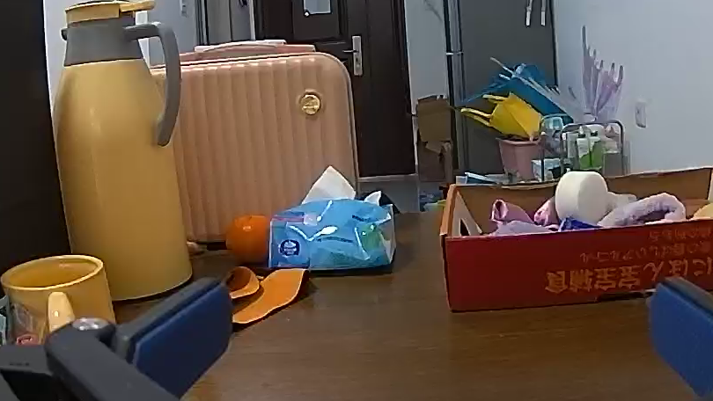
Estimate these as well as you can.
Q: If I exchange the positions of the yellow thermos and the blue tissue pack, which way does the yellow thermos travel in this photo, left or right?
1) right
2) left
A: 1
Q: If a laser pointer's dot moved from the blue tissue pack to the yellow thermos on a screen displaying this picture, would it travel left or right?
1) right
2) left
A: 2
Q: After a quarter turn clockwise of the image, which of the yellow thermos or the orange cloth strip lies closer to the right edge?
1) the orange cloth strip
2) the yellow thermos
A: 2
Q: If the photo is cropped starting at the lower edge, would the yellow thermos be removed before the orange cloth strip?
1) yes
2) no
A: 2
